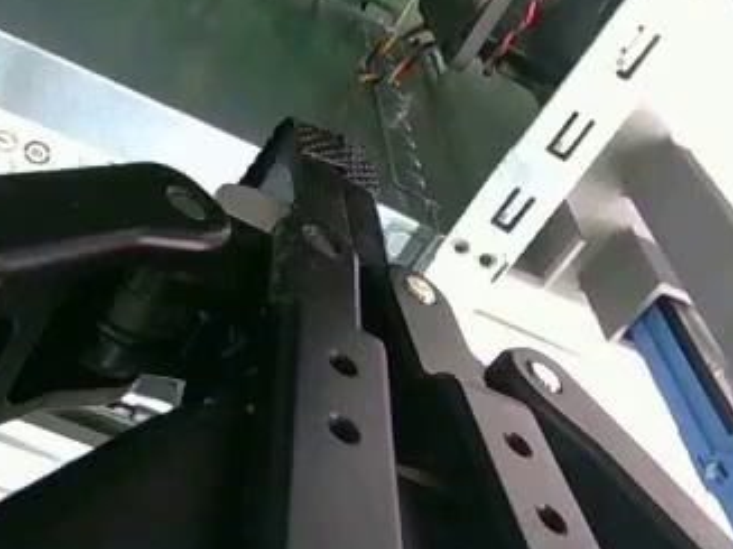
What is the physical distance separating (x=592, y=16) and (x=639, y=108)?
0.046 meters

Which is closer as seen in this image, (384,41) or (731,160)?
(384,41)

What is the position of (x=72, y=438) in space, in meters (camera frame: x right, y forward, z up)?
(-0.084, 0.249, -0.047)

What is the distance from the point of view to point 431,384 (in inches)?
4.15

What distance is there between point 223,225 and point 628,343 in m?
0.328

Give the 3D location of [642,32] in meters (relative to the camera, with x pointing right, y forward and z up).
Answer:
(0.057, 0.190, 0.050)

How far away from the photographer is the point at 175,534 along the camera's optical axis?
7.4cm

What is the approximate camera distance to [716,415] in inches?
13.59

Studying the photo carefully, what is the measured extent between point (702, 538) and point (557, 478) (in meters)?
0.020

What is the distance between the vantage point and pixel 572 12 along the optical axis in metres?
0.362

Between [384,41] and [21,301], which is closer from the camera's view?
[21,301]

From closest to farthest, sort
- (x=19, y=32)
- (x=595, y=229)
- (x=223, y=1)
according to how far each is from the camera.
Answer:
(x=19, y=32) < (x=223, y=1) < (x=595, y=229)

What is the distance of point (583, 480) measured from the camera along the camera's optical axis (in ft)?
0.358

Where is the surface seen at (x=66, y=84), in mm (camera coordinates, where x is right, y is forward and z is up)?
(-71, 202, 45)

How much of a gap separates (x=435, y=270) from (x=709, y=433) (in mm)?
171

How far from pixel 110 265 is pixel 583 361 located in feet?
1.314

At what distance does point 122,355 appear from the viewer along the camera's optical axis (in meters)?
0.105

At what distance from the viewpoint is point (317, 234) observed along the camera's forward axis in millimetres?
124

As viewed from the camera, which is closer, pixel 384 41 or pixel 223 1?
pixel 223 1

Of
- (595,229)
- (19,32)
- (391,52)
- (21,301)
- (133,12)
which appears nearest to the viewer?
(21,301)

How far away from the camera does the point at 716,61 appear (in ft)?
1.227

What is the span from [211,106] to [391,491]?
0.517ft

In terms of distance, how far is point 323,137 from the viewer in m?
0.162
